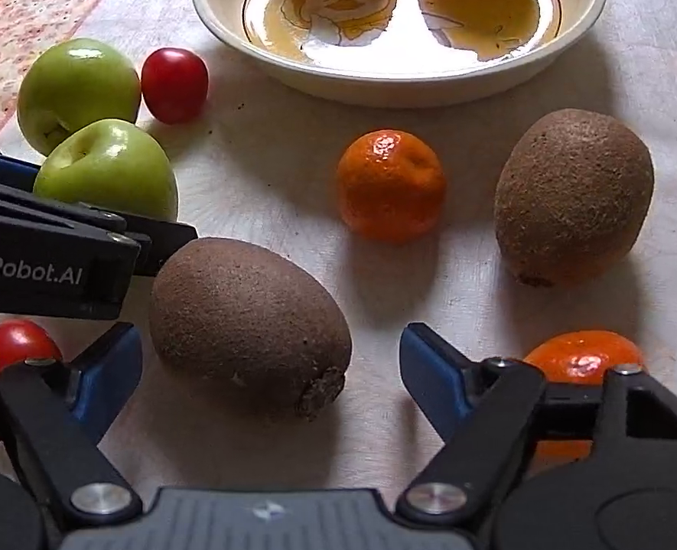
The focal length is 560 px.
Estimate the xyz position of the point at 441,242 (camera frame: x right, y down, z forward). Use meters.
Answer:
(0.036, -0.011, 0.199)

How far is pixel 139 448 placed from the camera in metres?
0.169

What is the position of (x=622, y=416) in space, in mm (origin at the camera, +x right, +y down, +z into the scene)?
(44, 23, 78)

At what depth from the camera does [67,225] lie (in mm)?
116

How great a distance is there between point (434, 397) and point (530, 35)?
19.9 cm

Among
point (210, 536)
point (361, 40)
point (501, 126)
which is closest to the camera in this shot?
point (210, 536)

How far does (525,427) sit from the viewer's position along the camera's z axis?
8.1cm

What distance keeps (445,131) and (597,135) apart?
0.242 feet

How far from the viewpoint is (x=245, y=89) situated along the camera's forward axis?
0.250 metres

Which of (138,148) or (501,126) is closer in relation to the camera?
(138,148)

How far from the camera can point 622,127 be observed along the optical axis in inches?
6.59

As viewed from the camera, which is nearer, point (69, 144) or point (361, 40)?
point (69, 144)

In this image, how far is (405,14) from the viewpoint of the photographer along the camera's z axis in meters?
0.259

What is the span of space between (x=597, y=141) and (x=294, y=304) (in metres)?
0.109

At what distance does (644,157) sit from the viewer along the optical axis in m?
0.162

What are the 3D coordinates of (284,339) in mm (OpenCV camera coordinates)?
(-11, 14, 122)

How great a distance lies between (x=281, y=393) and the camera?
0.121m

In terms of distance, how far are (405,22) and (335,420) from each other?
0.188 m

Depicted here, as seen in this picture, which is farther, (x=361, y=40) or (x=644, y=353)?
(x=361, y=40)

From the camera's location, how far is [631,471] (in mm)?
63

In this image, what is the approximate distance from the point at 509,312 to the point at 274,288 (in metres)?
0.091

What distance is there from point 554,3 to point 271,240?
0.184 metres

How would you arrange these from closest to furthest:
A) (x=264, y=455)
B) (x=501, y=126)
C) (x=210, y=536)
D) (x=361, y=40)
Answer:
1. (x=210, y=536)
2. (x=264, y=455)
3. (x=501, y=126)
4. (x=361, y=40)
